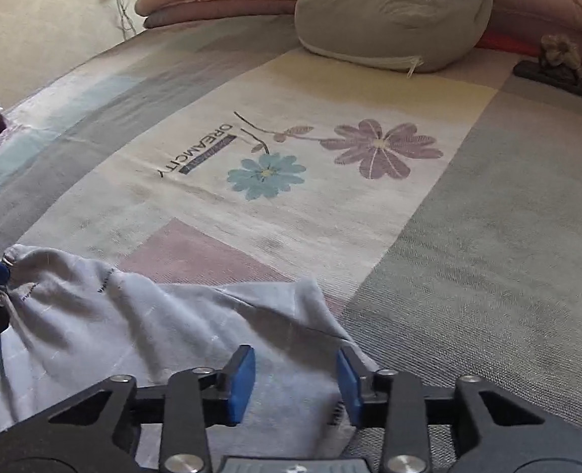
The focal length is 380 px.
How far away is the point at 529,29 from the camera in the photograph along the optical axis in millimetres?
468

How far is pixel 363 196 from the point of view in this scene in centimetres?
28.7

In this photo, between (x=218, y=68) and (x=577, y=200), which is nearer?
(x=577, y=200)

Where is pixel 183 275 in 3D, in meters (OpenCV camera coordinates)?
(-0.076, 0.027, 0.256)

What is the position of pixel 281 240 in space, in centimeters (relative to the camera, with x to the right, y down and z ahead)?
(-0.7, 0.2, 26.6)

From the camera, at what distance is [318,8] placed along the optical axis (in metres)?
0.514

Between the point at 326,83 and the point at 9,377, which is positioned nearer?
the point at 9,377

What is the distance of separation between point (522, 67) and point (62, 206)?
24.83 inches

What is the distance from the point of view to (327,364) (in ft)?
0.563

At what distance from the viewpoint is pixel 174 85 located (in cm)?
55.8

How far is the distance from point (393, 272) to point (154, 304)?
5.83 inches

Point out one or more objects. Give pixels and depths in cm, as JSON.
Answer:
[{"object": "patchwork bedsheet", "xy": [536, 235], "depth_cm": 22.7}, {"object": "grey cat-face cushion", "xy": [395, 7], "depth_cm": 43.6}]

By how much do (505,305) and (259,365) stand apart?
0.146 m

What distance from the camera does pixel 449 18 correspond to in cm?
40.8

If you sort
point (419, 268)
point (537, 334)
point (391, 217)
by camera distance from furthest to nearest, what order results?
point (391, 217) > point (419, 268) > point (537, 334)

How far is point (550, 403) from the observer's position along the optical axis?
0.145 metres

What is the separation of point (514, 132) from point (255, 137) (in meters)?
0.269

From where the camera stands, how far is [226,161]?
0.357 metres
